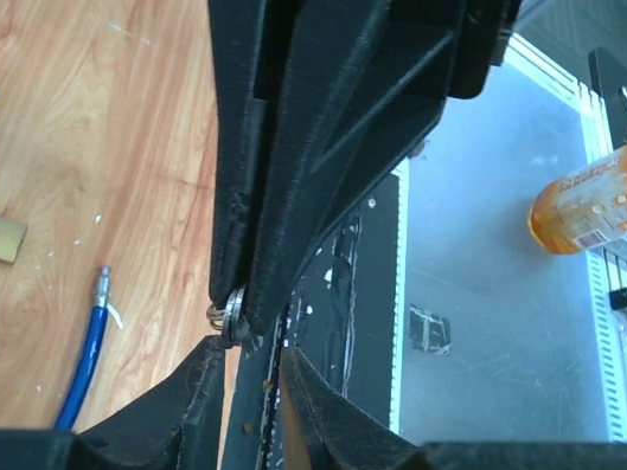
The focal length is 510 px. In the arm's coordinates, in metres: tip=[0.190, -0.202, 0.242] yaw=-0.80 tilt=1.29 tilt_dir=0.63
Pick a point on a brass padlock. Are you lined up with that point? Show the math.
Brass padlock: pixel (1, 231)
Going straight down, the gripper lands at: (102, 432)
Error right in the image ≈ -0.085 m
Error up in the image ≈ 0.124 m
Image right, in the arm's axes = (cos(yaw), sin(yaw)) = (cos(-0.80), sin(-0.80)) = (0.697, -0.717)
Image up, in the arm's axes = (-sin(yaw), cos(yaw)) = (0.717, 0.697)
Move = error right × image right + error up × image up = -0.085 × (0.697, -0.717) + 0.124 × (0.717, 0.697) = (0.030, 0.147) m
Goal = tip + move = (0.190, -0.202) + (0.030, 0.147) = (0.220, -0.055) m
Length of the move = √(0.030² + 0.147²) = 0.150 m
Lined up (within 0.02 m)? 0.150 ≥ 0.02, so no
